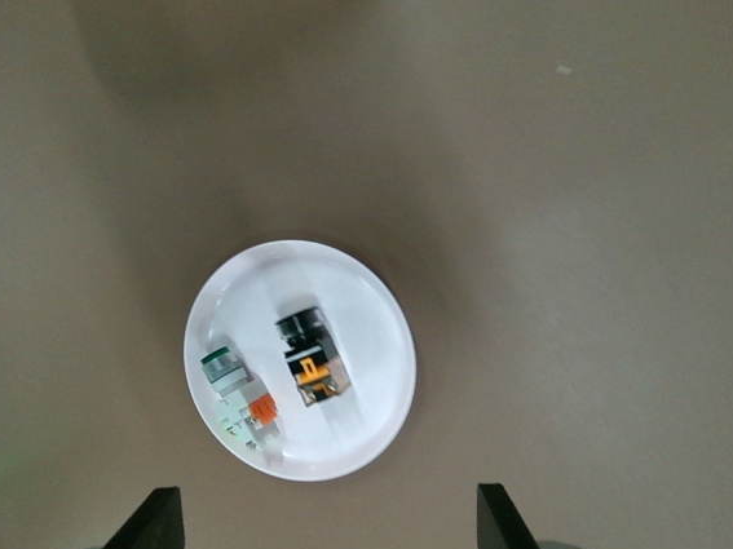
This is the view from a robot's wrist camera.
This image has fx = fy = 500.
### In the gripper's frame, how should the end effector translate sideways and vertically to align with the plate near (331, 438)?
left 1.1 centimeters; down 6.4 centimeters

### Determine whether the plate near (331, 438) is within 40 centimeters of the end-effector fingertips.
yes

